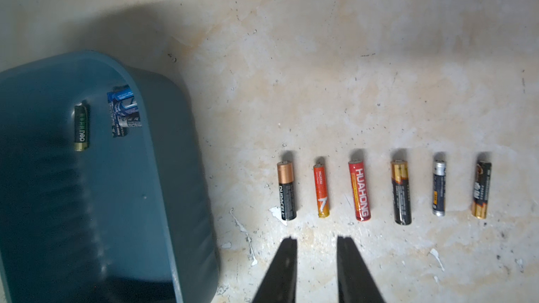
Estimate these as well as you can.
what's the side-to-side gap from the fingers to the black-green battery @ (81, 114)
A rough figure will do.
left by 234mm
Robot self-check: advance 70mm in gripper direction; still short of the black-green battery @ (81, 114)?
yes
